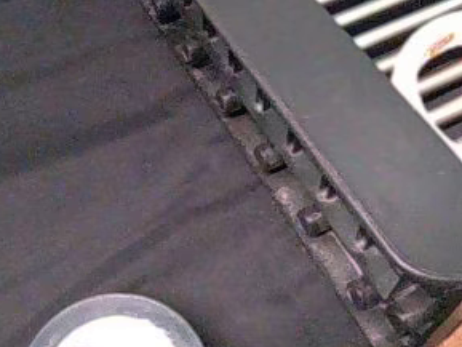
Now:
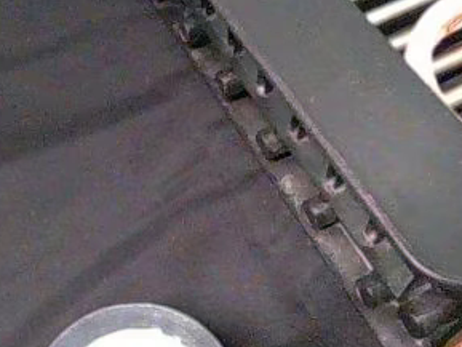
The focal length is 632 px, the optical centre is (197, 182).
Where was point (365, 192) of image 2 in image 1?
[354, 199]
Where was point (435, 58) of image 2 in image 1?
[420, 79]
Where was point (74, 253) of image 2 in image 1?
[83, 258]
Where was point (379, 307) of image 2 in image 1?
[369, 309]
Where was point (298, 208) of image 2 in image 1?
[293, 217]
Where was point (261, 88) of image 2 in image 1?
[259, 106]
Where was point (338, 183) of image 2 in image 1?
[330, 193]
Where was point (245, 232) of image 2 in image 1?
[243, 239]
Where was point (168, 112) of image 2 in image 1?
[171, 127]
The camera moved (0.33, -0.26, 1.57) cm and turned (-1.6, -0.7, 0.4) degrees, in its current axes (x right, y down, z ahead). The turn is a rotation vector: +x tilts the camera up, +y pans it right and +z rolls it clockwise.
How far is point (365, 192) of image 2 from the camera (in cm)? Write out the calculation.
Match in image 1: (354, 199)
Lens distortion: small
Corrected for the turn = (354, 199) rotated by (1.6, 0.7, -0.4) degrees = (362, 180)
Parallax in y = 180 - 192 = -12 px
Pixels from centre = 180 - 182 = -2 px
Depth = (focal length × move down - pixels from centre × move ahead) / parallax = (632 × (-0.26) - (-2) × 1.57) / (-12) = (-164.32 - (-3.14)) / (-12) = -161.18 / (-12) = 13.4 cm
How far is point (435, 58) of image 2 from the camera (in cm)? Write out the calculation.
Match in image 1: (420, 79)
Lens distortion: small
Corrected for the turn = (420, 79) rotated by (1.6, 0.7, -0.4) degrees = (429, 59)
Parallax in x = 429 - 435 = -6 px, too small to triangulate
Depth ≈ 24.2 cm
